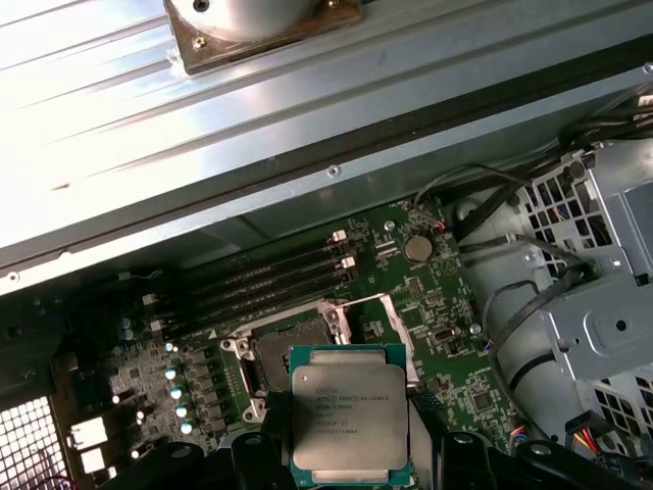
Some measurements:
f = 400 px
How far back from the cpu near (349,413) is the surface at (78,325) along the optical axis?
162 mm

How far back from the surface at (430,143) is the surface at (108,25) along the optical axis?
165 mm

Checking: how far is the surface at (440,78) from my camera right now?
317 mm

The surface at (231,293) is how far from the camera?
308 mm

Is the surface at (301,230) more than 130 mm from where the picture was taken? Yes or no?
yes

Give me the depth of the surface at (80,344).
302 mm

What distance is there between the cpu near (349,413) and the surface at (430,143)?
110 mm

